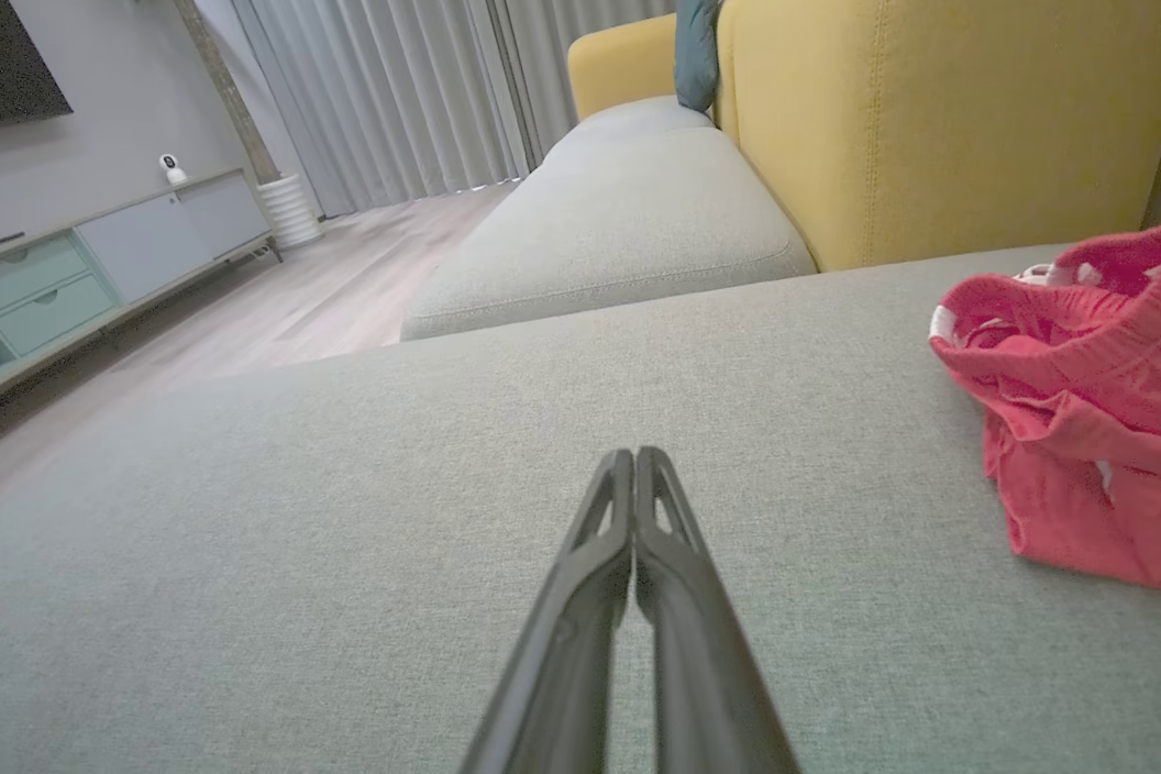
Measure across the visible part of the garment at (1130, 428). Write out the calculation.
Actual size ≈ 12.4 cm
Opposite edges: (1130, 234), (1130, 582)
Size in pixels = 582 − 234 = 348 px
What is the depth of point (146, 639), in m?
0.262
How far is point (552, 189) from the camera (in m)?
1.069
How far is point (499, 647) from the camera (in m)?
0.219
